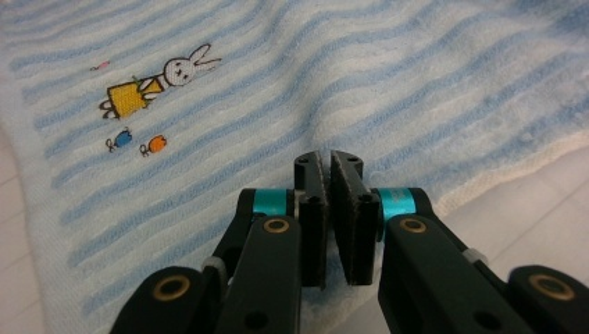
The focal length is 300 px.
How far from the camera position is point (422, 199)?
7.9 cm

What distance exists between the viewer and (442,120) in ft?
0.396

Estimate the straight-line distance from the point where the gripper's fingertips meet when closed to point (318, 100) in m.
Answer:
0.034

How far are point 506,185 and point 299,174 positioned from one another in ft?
0.249

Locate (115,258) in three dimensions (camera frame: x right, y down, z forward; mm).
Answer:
(-57, 29, 95)

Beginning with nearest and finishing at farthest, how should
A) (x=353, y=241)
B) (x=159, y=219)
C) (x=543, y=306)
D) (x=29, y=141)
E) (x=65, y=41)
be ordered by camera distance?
(x=543, y=306) < (x=353, y=241) < (x=159, y=219) < (x=29, y=141) < (x=65, y=41)

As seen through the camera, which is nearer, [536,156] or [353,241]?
[353,241]

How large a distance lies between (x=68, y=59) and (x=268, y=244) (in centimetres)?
16.9

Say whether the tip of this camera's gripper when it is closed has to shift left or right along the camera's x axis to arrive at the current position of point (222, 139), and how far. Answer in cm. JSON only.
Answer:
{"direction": "left", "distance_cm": 3.7}

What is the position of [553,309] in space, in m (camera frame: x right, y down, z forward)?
(0.042, 0.023, 0.048)

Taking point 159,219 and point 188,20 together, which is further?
point 188,20

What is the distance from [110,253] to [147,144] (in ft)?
0.144

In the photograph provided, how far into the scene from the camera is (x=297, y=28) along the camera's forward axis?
151 millimetres

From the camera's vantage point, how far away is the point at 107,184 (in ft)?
0.363

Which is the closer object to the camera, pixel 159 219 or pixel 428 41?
pixel 159 219

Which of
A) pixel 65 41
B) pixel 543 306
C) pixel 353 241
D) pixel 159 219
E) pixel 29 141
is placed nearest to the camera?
pixel 543 306

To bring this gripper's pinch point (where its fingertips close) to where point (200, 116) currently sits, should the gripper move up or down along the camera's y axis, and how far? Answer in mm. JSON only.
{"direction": "up", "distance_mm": 28}

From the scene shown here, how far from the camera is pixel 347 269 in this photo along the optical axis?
0.080 metres

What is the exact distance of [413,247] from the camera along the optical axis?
0.201ft

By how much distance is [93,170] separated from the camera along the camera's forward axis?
115mm

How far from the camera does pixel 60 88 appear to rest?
0.149 metres

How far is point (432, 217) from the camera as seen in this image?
0.252 ft

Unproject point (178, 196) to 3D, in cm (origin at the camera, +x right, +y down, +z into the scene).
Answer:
(-4.0, 1.0, 10.4)

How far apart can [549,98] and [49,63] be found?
23.7 centimetres

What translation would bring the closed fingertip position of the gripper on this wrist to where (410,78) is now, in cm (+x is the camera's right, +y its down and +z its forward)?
(4.3, -4.6, 2.2)

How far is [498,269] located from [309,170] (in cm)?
7.4

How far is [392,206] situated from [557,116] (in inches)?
3.43
